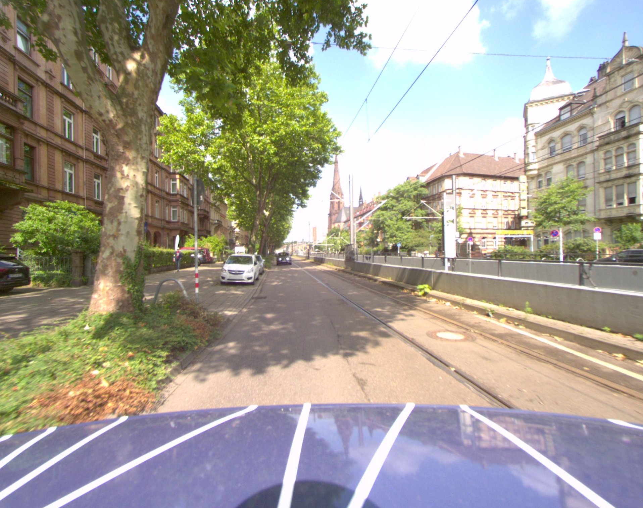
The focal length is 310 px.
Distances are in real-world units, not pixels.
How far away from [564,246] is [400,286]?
2450 cm

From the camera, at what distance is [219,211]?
238 ft

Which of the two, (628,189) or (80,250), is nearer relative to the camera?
(80,250)

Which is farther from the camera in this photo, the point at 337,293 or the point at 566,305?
the point at 337,293

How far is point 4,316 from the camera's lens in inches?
284

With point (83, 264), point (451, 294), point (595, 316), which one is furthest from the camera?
point (83, 264)

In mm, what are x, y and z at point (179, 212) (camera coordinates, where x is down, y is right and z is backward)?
(-5486, -19204, -40132)

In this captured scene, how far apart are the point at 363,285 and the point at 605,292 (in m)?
9.66

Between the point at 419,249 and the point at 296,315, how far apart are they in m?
55.0

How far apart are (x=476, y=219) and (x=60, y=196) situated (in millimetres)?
61058

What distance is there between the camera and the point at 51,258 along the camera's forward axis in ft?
49.6

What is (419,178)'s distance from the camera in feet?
234

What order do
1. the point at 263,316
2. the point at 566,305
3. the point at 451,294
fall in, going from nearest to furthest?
the point at 566,305
the point at 263,316
the point at 451,294

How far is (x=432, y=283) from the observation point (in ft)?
34.4

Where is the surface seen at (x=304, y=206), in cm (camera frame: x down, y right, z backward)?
(-684, -256, -4401)

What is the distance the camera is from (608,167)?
1197 inches

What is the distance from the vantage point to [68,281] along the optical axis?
1219 centimetres

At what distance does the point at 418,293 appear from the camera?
9851 millimetres

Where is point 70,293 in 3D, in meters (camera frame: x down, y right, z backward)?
(1.52, -9.78, -11.41)

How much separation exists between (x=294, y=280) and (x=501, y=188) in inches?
2304

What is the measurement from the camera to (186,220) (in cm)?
4356

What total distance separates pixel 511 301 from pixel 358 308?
3.90 meters

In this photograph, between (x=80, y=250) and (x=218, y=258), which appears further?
(x=218, y=258)
